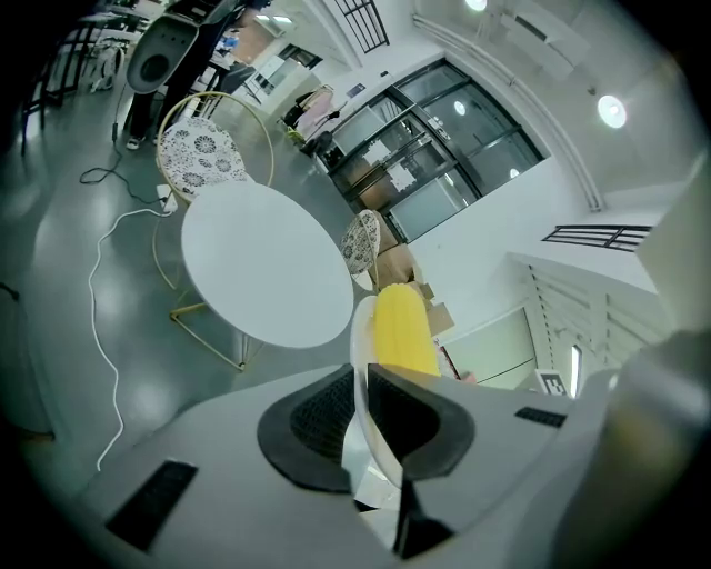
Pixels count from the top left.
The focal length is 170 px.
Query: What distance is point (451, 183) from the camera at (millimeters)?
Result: About 3025mm from the camera.
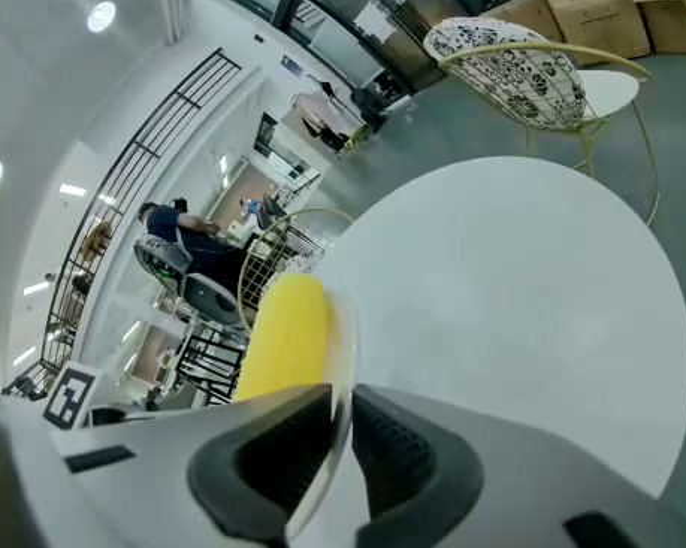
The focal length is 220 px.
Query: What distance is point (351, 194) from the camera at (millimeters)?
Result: About 3082mm from the camera.
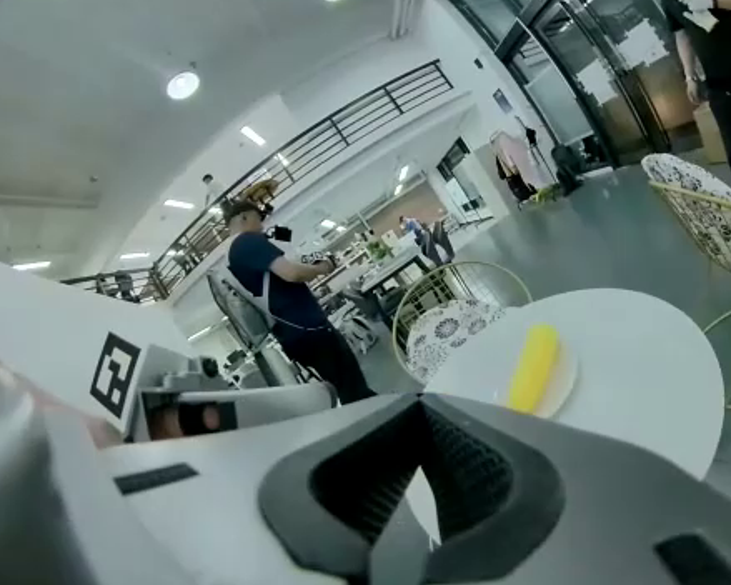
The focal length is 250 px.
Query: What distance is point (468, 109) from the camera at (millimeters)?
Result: About 4152mm from the camera.
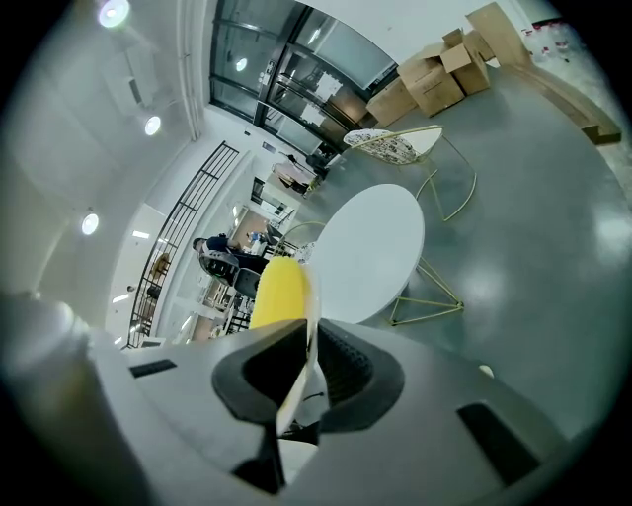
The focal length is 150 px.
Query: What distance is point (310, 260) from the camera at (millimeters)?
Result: About 688mm from the camera.
